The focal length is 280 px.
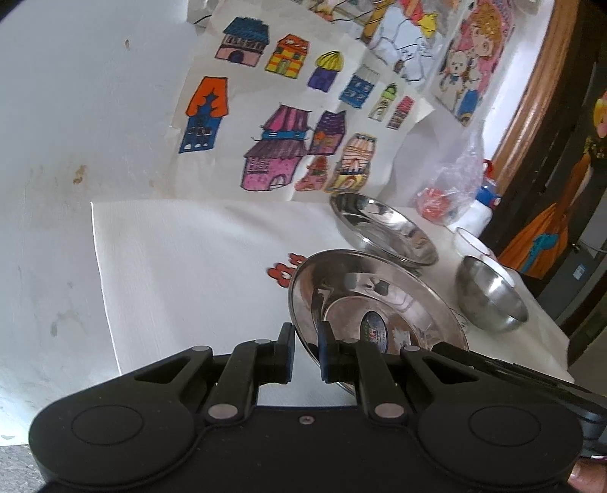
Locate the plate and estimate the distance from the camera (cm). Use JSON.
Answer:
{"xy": [379, 303], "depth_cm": 23.9}

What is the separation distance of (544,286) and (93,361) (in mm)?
1890

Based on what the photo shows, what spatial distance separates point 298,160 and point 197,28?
0.670 ft

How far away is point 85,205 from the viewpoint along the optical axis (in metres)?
0.207

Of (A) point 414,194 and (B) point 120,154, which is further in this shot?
(A) point 414,194

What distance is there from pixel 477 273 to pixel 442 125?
329 millimetres

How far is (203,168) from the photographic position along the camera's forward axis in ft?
0.887

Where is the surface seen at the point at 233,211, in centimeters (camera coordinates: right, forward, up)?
(-7.7, 29.4, 5.4)

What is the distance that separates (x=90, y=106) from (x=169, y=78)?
0.073m

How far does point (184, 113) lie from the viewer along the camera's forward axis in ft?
0.714

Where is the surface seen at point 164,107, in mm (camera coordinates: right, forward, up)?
(-125, 202, 136)

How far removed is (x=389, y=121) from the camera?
389 millimetres

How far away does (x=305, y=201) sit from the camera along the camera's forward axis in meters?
0.390

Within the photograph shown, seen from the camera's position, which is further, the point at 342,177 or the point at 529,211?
the point at 529,211

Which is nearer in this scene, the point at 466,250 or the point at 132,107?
the point at 132,107

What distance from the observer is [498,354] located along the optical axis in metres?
0.280

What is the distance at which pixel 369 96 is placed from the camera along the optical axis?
0.330 meters

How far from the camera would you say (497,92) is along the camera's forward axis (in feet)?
1.707
